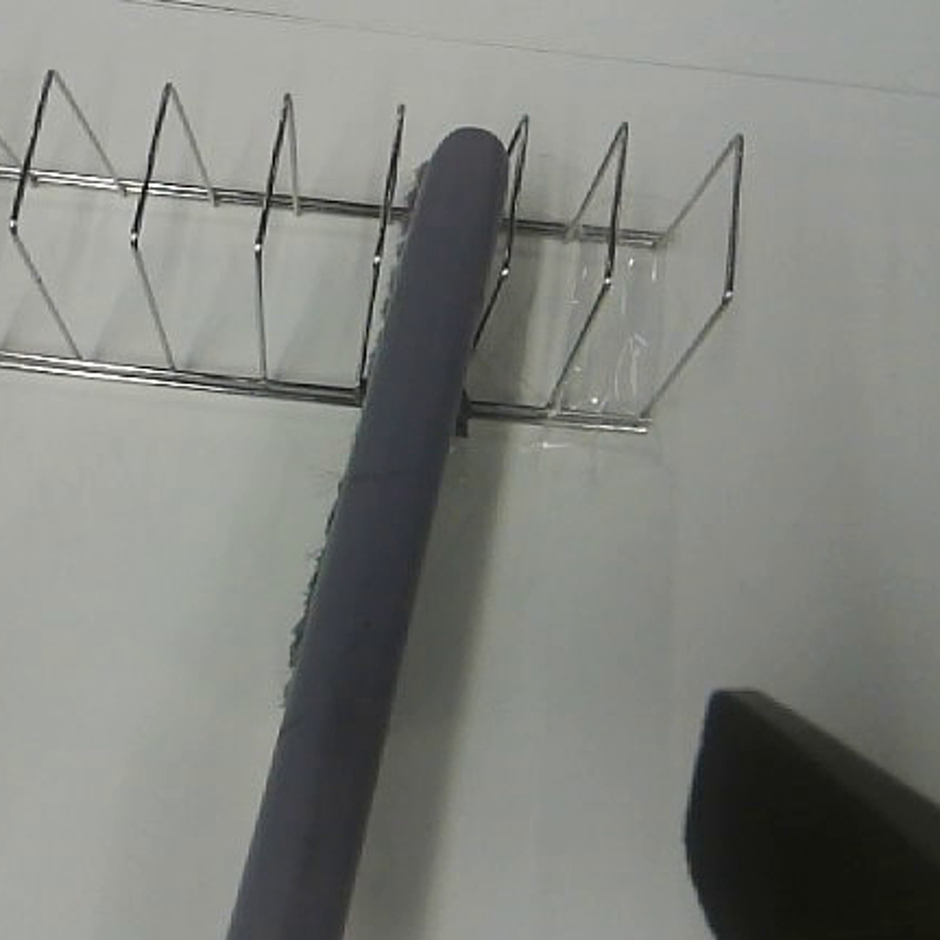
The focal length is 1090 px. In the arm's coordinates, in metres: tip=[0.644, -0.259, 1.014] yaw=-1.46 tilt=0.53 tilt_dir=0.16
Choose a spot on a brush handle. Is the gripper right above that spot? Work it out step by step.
Brush handle: pixel (376, 592)
Where the gripper would land: (324, 708)
Gap right in the image ≈ 0.013 m
Gap up in the image ≈ 0.031 m
Image right, in the arm's axes = (cos(yaw), sin(yaw)) = (cos(-1.46), sin(-1.46)) = (0.111, -0.994)
Image up, in the arm's axes = (-sin(yaw), cos(yaw)) = (0.994, 0.111)
Move = gap right × image right + gap up × image up = 0.013 × (0.111, -0.994) + 0.031 × (0.994, 0.111) = (0.032, -0.009) m
Goal = tip + move = (0.644, -0.259) + (0.032, -0.009) = (0.676, -0.268) m
Distance to move = √(0.032² + (-0.009)²) = 0.033 m
Lined up (within 0.02 m)? 0.033 ≥ 0.02, so no
